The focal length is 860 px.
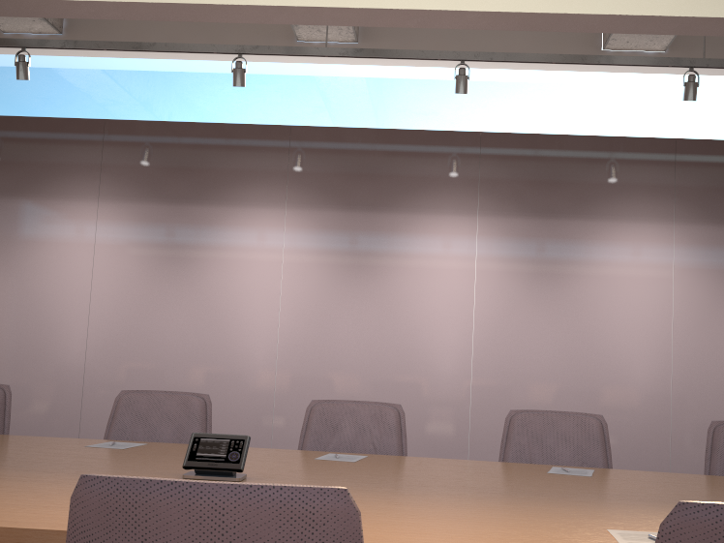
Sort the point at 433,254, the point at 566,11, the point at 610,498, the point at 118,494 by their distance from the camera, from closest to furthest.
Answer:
the point at 118,494 < the point at 610,498 < the point at 566,11 < the point at 433,254

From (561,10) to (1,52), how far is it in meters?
6.17

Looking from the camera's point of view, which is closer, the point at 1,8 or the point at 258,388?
the point at 1,8

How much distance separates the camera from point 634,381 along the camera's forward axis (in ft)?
21.7

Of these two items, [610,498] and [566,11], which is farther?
[566,11]

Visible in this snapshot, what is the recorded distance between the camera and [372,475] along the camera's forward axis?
303cm

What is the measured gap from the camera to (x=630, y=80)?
7208mm

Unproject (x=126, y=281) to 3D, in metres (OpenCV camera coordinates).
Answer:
(-1.91, 0.08, 7.06)

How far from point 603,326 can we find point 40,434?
4577 mm

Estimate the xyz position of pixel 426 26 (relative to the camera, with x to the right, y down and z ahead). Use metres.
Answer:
(0.37, -1.42, 4.98)

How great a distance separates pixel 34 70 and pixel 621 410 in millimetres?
5771

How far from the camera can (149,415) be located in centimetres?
426

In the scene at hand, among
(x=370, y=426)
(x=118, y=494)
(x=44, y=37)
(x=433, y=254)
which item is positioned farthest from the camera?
(x=44, y=37)

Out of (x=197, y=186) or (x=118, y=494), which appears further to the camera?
(x=197, y=186)

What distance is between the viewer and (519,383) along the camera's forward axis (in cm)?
670

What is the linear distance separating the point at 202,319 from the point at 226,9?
2.83 meters

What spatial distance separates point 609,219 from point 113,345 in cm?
411

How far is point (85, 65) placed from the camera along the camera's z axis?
764 centimetres

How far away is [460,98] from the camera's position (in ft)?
24.0

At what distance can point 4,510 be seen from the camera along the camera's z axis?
6.94 feet

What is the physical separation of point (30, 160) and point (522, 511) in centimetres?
601

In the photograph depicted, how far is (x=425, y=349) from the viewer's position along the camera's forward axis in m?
6.79

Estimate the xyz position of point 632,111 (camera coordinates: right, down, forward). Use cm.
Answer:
(229, -135, 718)
